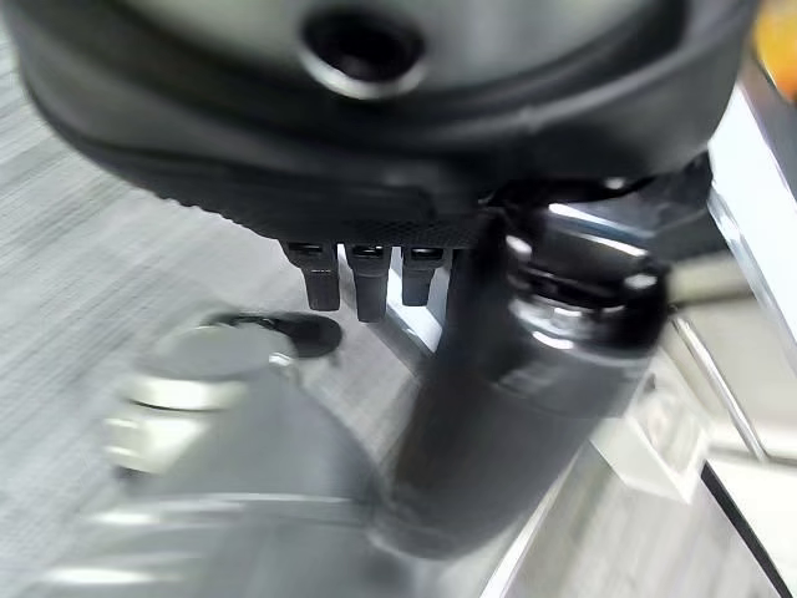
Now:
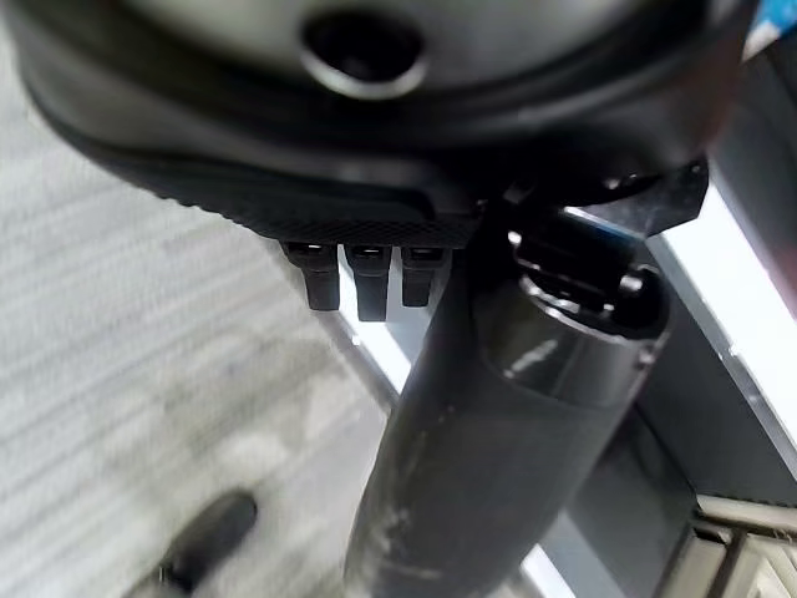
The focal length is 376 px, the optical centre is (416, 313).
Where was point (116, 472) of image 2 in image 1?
out of view
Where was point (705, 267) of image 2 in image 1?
out of view
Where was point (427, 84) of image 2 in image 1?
on the gripper
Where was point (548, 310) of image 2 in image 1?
moved
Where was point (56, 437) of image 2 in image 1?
out of view
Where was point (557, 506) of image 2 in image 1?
on the gripper
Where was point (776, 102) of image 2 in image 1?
out of view
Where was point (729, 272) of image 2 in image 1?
out of view
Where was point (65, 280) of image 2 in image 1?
out of view
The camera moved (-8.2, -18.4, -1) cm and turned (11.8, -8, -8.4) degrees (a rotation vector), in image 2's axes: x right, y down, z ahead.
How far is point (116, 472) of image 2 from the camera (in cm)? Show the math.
Match in image 1: out of view, so can't triangulate
Depth by eye ≈ 49.7 cm
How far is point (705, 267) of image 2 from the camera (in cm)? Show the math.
Match in image 1: out of view, so can't triangulate
Depth by eye ≈ 19.5 cm
